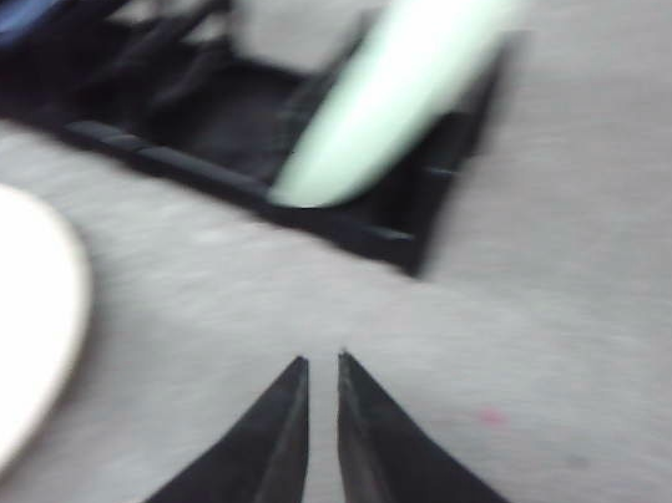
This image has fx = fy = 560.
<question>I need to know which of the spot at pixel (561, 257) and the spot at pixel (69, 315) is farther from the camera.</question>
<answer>the spot at pixel (561, 257)</answer>
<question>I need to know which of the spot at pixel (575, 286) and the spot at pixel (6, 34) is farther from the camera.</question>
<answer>the spot at pixel (6, 34)</answer>
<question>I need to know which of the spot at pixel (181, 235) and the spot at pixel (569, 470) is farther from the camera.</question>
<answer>the spot at pixel (181, 235)</answer>
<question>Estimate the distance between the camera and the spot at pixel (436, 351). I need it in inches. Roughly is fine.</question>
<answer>approx. 11in</answer>
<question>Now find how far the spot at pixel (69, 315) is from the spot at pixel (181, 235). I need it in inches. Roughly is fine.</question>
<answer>approx. 3in</answer>
